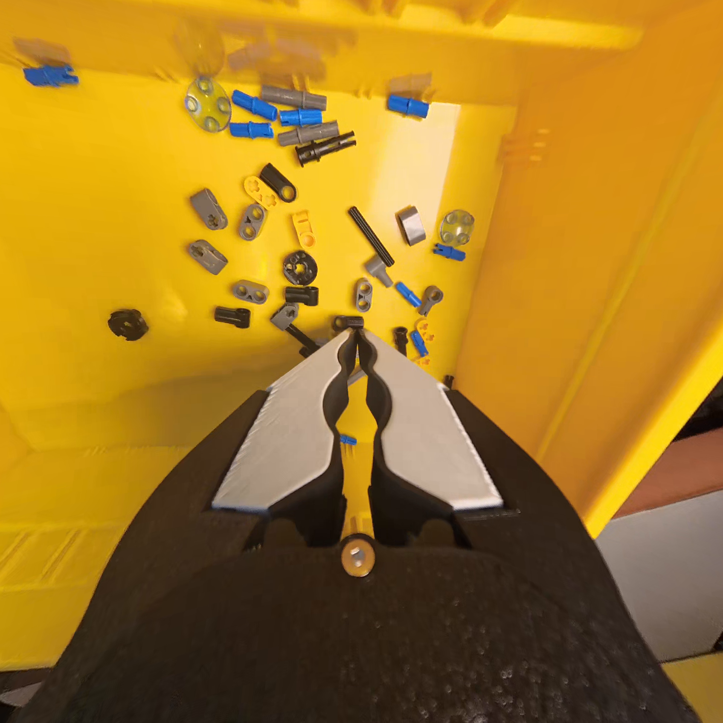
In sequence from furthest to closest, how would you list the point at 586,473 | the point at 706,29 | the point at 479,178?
the point at 479,178 > the point at 586,473 > the point at 706,29

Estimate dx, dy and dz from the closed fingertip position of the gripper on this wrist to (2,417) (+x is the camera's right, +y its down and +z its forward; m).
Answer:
(-0.199, 0.046, 0.016)

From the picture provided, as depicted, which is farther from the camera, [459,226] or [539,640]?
[459,226]

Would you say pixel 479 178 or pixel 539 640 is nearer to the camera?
pixel 539 640

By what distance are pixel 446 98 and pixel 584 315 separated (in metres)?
0.09

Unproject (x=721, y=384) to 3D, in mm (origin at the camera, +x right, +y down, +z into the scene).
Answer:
(234, 15, 197)

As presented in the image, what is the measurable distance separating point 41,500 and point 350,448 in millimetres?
170

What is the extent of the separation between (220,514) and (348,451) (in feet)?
0.46

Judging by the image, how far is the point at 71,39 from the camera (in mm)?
87

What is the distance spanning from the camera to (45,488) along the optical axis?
6.61 inches

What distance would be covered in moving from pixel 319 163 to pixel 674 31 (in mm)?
103

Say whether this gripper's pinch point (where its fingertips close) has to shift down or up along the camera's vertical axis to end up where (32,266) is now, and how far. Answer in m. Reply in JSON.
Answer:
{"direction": "up", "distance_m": 0.028}

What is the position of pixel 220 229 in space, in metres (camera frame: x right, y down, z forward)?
(-0.060, -0.056, 0.128)

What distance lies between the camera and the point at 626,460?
0.08 metres

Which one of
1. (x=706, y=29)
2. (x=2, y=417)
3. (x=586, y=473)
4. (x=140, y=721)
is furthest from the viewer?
(x=2, y=417)

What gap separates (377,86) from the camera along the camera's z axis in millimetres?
107

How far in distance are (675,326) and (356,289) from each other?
4.43 inches

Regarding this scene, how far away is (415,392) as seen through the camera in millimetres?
95

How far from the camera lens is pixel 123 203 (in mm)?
125

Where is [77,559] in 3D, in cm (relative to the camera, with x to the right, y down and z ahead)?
(-13.5, 9.4, 14.4)

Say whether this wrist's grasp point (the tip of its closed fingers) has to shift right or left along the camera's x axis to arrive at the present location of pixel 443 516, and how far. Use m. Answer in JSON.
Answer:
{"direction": "right", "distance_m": 0.017}

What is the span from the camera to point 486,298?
146 millimetres

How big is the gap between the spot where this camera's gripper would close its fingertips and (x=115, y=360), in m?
0.13

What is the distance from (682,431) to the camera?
209 mm

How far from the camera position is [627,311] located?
80 mm

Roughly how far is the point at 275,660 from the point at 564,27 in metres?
0.14

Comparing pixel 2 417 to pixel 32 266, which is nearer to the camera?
pixel 32 266
